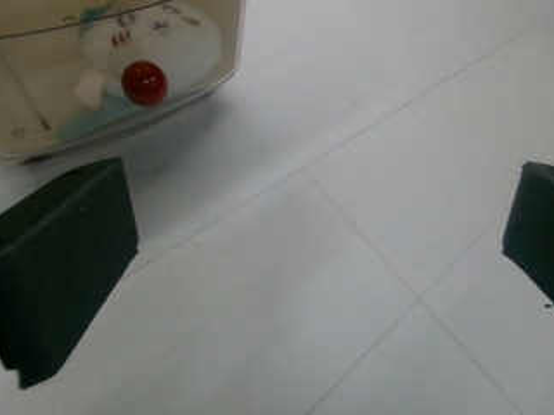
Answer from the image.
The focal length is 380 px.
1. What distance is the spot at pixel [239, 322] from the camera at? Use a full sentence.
Along the camera's viewing axis, the spot at pixel [239, 322] is 16.6 centimeters out.
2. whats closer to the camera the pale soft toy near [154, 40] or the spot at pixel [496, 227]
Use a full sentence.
Between the spot at pixel [496, 227] and the pale soft toy near [154, 40], the nearer to the camera turns out to be the pale soft toy near [154, 40].
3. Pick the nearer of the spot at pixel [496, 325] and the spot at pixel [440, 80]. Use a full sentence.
For the spot at pixel [496, 325] versus the spot at pixel [440, 80], closer to the camera is the spot at pixel [496, 325].
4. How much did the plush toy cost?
Can't tell from the photo
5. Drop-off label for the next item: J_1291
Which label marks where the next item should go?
J_1291
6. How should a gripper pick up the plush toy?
Grip it gently, since it's soft
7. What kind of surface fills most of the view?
A pale floor with thin seam lines
